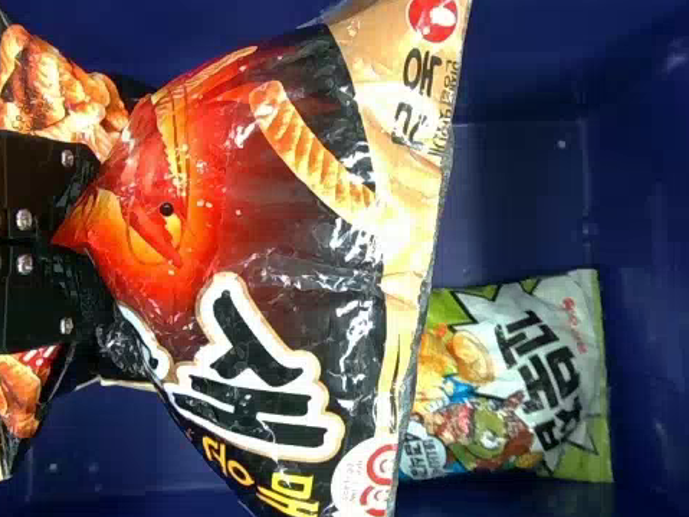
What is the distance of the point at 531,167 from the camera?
32.8cm

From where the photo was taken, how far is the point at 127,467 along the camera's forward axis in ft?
0.991

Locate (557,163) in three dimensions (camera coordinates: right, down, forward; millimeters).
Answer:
(122, -55, 329)

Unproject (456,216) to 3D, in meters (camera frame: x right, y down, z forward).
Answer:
(0.062, -0.024, 0.319)

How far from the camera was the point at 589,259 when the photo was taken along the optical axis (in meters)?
0.325

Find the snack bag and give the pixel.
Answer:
(263, 257)

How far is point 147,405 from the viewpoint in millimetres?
304

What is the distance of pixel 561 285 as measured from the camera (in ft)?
1.022

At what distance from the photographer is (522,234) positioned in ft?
1.061

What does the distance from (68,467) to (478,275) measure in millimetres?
246

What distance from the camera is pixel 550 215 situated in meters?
0.326

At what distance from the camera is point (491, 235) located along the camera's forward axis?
32.1 centimetres
